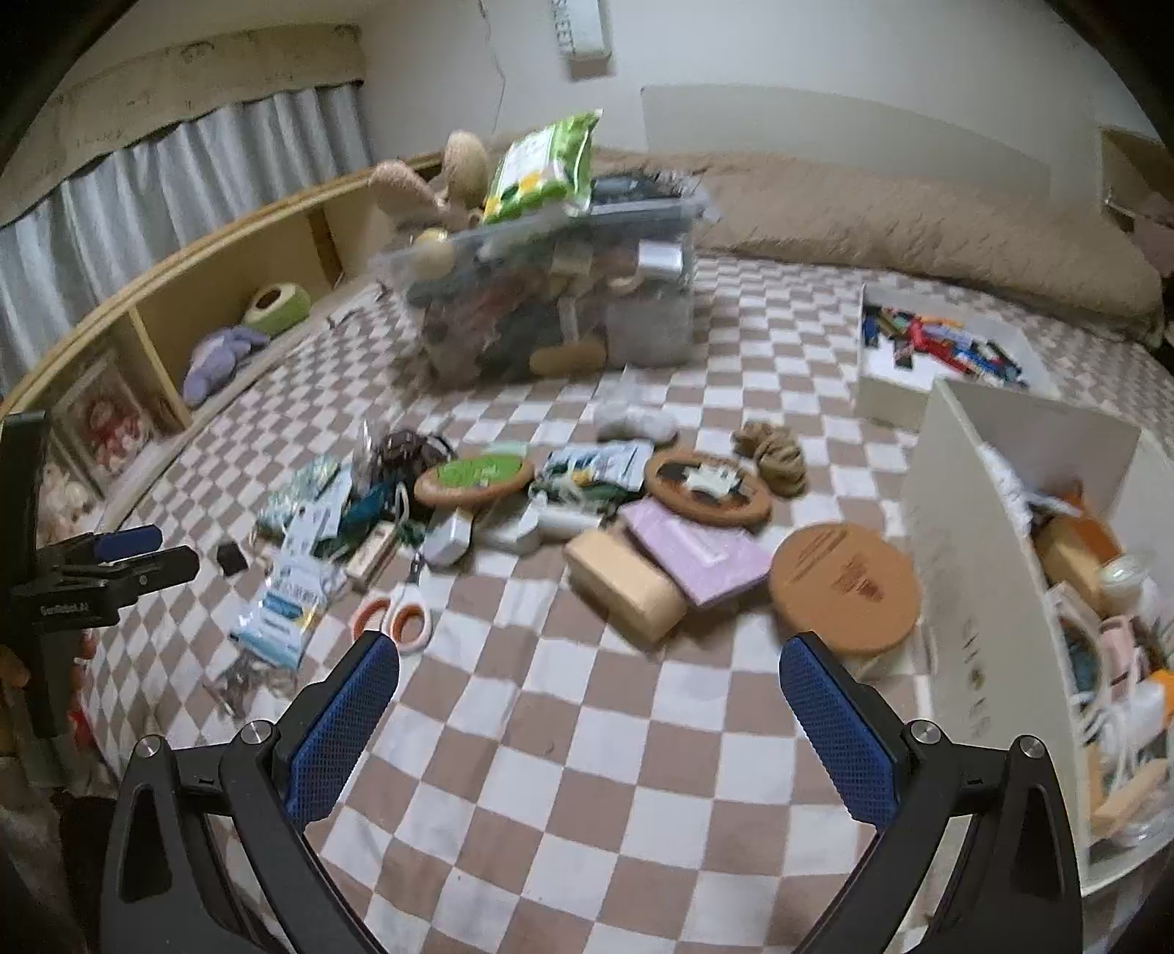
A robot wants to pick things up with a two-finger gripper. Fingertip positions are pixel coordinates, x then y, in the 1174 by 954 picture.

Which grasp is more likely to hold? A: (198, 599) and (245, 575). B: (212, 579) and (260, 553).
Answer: B

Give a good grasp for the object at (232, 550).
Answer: [[214, 569], [260, 554]]

